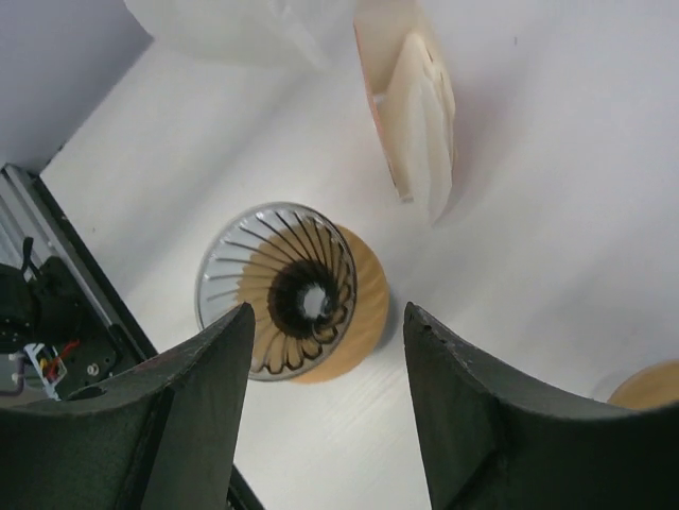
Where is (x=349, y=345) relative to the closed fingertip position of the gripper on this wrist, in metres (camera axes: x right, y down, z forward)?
(0.011, 0.040, 0.139)

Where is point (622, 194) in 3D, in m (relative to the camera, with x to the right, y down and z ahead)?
(0.262, -0.059, 0.381)

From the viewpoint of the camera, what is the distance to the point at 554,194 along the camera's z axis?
0.400 meters

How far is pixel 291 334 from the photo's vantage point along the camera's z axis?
0.299 meters

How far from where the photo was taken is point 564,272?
0.383 metres

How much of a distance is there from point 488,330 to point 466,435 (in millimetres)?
335

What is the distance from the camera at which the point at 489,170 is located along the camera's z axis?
1.391 feet

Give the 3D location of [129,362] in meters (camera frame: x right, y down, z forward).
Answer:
(-0.259, 0.129, 0.510)

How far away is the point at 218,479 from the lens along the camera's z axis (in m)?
0.105

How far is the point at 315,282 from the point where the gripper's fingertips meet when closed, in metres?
0.173

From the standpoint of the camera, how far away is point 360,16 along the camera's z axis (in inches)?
13.92

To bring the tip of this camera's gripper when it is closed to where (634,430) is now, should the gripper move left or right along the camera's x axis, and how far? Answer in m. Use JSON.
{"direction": "right", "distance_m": 0.034}

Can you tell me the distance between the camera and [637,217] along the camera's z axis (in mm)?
374

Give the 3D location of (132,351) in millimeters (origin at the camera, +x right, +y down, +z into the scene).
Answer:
(-260, 116, 517)

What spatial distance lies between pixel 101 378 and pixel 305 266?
36.4 centimetres

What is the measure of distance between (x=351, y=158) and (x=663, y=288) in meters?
0.324

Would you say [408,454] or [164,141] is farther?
[164,141]

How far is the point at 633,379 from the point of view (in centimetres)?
23.4

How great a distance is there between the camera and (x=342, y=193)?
0.470 meters

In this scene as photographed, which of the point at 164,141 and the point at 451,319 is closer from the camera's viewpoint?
the point at 451,319

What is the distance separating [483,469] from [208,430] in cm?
6.0

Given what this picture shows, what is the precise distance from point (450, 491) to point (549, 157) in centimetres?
39.5

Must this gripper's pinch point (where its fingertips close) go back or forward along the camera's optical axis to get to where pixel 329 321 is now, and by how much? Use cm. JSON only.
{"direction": "forward", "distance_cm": 12.7}

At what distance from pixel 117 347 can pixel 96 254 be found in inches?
5.59

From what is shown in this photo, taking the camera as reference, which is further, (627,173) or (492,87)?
(492,87)

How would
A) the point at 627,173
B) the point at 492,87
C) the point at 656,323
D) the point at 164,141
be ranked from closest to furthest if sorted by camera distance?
the point at 656,323
the point at 627,173
the point at 492,87
the point at 164,141

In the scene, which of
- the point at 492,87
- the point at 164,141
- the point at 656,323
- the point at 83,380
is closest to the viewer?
the point at 656,323
